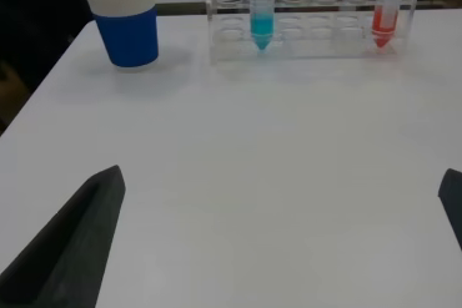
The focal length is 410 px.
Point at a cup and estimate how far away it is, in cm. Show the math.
Location: (120, 31)
Edge pixels: (97, 22), (155, 19)
Size in pixels = sqrt((155 - 97)^2 + (22 - 19)^2) = 58 px
True size ≈ 6.3 cm
Distance = focal length * true size / size in pixels = 410 * 6.3 / 58 = 44.5 cm
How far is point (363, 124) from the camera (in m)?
0.393
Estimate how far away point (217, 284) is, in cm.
26.4
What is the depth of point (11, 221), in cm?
30.9
